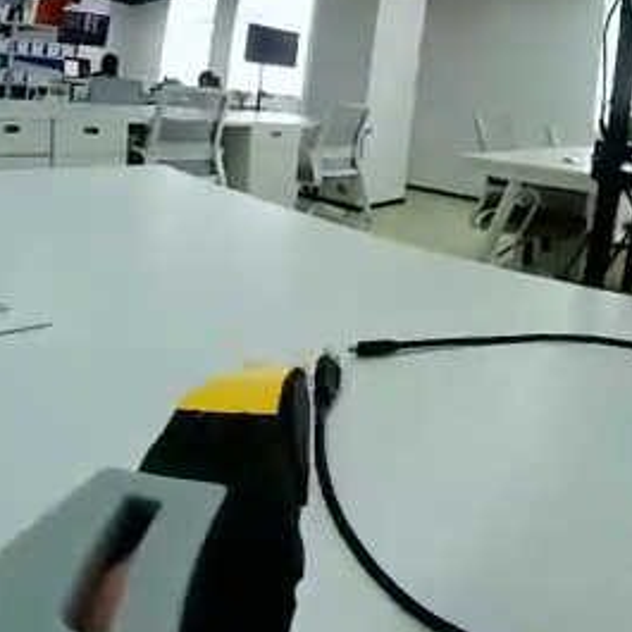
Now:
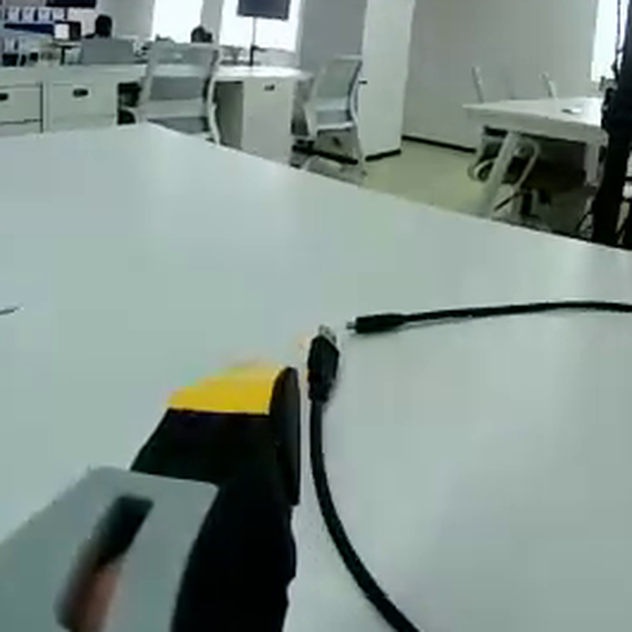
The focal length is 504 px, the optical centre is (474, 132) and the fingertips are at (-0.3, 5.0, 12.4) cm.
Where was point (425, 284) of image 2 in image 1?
[423, 316]
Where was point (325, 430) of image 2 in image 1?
[330, 436]
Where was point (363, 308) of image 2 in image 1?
[364, 335]
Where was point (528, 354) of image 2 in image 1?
[520, 382]
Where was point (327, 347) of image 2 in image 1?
[331, 364]
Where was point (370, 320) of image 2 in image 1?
[371, 345]
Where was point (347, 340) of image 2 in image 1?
[350, 362]
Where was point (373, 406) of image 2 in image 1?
[376, 426]
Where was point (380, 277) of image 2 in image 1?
[381, 308]
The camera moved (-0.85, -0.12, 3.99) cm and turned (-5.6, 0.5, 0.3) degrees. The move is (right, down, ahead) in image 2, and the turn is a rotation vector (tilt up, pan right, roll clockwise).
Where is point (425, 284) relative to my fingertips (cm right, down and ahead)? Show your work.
In image 1: (423, 316)
Lens distortion: too large to triangulate
Depth by eye ≈ 36.4 cm
Right of the camera ≈ -3.6 cm
Down from the camera ≈ 11.4 cm
From the fingertips = (right, down, depth) − fingertips = (-3.6, 11.4, 36.4) − (-0.3, 5.0, 12.4) = (-3.3, 6.4, 24.0) cm
Between the fingers? no
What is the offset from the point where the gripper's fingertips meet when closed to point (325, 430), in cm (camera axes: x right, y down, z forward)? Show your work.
In image 1: (330, 436)
Lens distortion: too large to triangulate
Depth by eye ≈ 19.3 cm
Right of the camera ≈ -6.8 cm
Down from the camera ≈ 13.5 cm
From the fingertips = (right, down, depth) − fingertips = (-6.8, 13.5, 19.3) − (-0.3, 5.0, 12.4) = (-6.5, 8.5, 6.9) cm
Between the fingers? no
